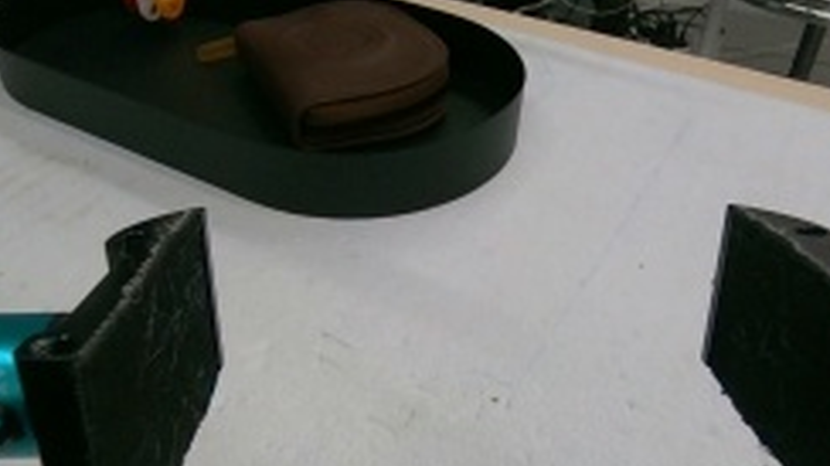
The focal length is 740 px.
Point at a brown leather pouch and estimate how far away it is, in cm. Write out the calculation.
Pixel: (348, 62)
Edges: (262, 90), (446, 53)
Apparent size = sqrt((446 - 262)^2 + (90 - 53)^2) = 188 px
Real size: about 8.7 cm
Depth = focal length * real size / apparent size = 740 * 8.7 / 188 = 34.2 cm
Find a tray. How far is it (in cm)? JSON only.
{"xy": [120, 103], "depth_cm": 31.6}
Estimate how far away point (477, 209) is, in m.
0.303
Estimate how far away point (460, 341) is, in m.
0.245
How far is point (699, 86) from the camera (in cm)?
38.7
